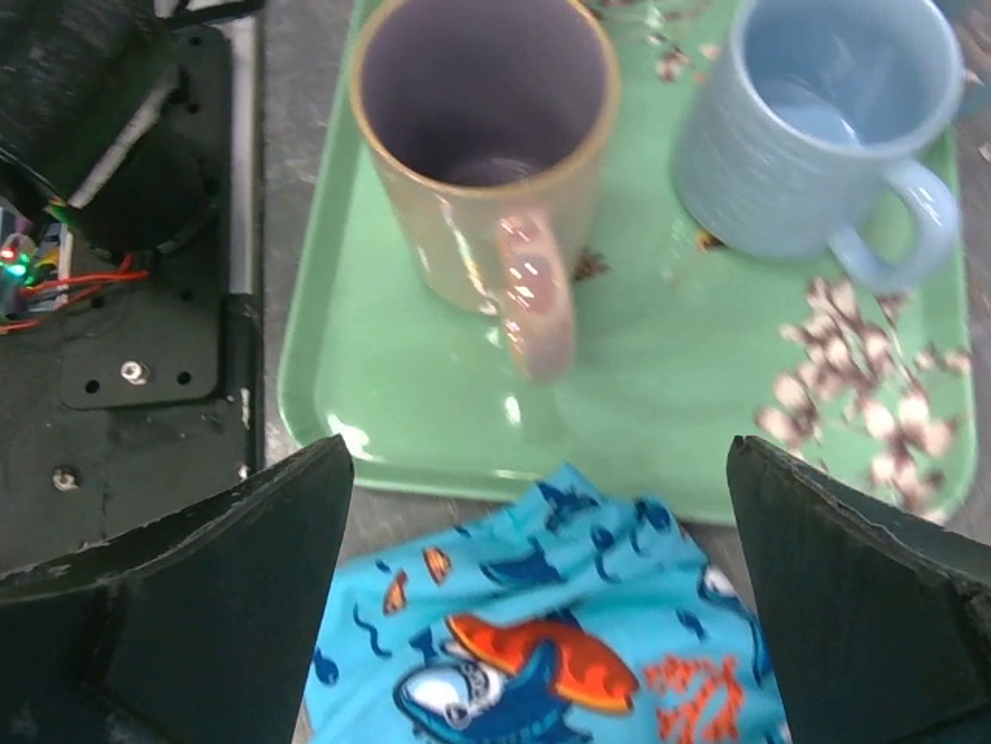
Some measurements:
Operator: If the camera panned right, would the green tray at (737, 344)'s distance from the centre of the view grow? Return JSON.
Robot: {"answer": "no"}
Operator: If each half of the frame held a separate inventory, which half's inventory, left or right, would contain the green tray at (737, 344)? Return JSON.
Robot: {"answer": "right"}
